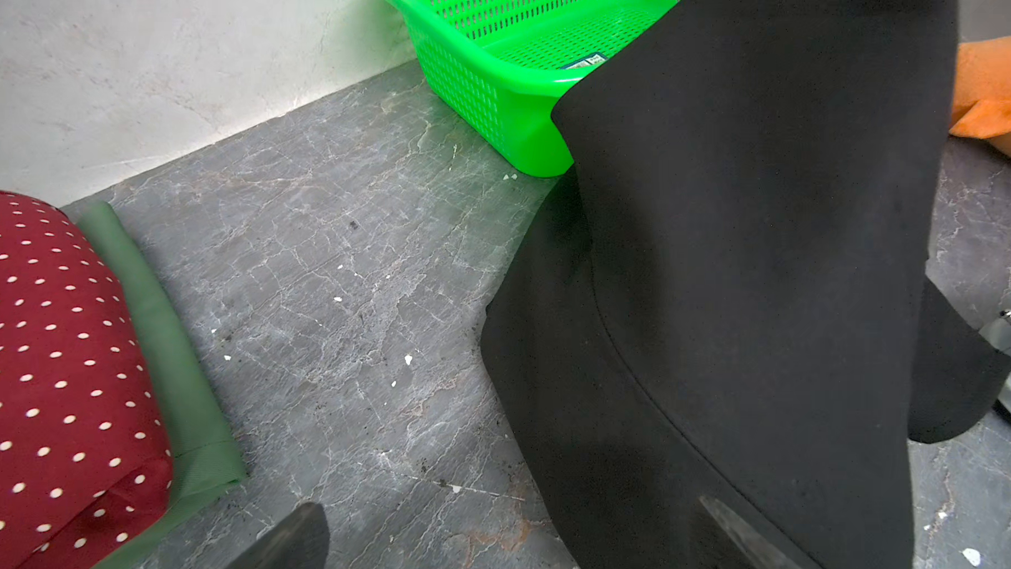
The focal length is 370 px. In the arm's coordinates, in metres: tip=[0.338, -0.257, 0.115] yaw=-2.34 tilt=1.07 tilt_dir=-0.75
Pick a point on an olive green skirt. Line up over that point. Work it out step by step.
Olive green skirt: pixel (173, 369)
Where the gripper would land: (514, 559)
Gap right in the image ≈ -0.193 m
Gap up in the image ≈ 0.084 m
Image right, in the arm's axes = (cos(yaw), sin(yaw)) = (cos(-2.34), sin(-2.34)) = (-0.696, -0.718)
Image up, in the arm's axes = (-sin(yaw), cos(yaw)) = (0.718, -0.696)
Move = gap right × image right + gap up × image up = -0.193 × (-0.696, -0.718) + 0.084 × (0.718, -0.696) = (0.195, 0.080) m
Goal = tip + move = (0.338, -0.257) + (0.195, 0.080) = (0.533, -0.177) m
Length of the move = √(0.195² + 0.080²) = 0.211 m
Lined up already (within 0.02 m)? 0.211 ≥ 0.02, so no
